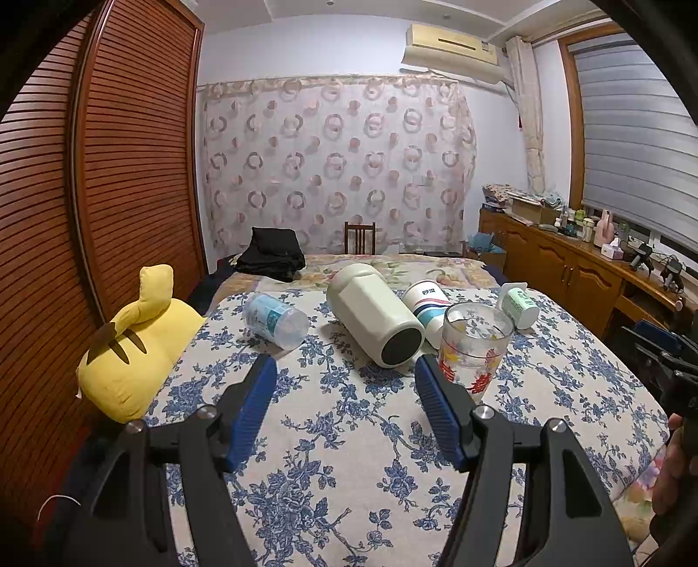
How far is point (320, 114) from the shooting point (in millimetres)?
1731

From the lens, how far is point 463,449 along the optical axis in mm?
63

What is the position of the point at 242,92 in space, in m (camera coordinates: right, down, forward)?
(-0.832, -1.566, 1.582)

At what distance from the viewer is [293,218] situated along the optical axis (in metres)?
2.05

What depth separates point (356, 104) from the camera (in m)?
1.71

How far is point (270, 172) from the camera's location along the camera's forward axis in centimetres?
189.1

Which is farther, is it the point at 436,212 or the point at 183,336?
the point at 436,212

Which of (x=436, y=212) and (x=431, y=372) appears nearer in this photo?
(x=431, y=372)

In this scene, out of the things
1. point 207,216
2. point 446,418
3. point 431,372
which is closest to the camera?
point 446,418

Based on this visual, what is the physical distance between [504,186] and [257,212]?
6.865 ft

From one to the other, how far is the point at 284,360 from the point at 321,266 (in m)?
1.09

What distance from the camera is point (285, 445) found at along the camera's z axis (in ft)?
0.68

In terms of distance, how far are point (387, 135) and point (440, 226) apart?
0.86 meters

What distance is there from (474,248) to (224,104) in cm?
230.1

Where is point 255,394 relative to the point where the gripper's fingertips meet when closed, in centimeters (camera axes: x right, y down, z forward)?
(-3.3, 0.3, -4.1)

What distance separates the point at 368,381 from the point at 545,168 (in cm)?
228.0

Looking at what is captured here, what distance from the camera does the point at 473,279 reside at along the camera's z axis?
120.6cm

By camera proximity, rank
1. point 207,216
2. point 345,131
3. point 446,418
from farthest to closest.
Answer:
point 207,216, point 345,131, point 446,418

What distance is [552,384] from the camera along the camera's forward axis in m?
0.25

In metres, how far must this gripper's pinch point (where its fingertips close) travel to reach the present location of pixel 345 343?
0.23

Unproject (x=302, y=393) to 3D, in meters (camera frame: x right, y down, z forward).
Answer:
(-0.048, 0.110, 0.270)

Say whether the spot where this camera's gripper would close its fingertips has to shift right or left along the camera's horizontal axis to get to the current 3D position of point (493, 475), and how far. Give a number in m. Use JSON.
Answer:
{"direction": "right", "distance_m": 0.037}

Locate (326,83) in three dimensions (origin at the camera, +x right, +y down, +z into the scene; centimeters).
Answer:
(-15.9, -159.3, 162.2)

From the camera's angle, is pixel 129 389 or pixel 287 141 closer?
pixel 129 389

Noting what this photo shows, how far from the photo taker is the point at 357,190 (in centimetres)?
200.2

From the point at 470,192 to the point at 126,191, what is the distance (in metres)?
2.34

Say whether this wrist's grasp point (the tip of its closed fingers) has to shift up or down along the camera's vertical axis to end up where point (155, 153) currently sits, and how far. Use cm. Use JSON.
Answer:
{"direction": "up", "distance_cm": 55.2}
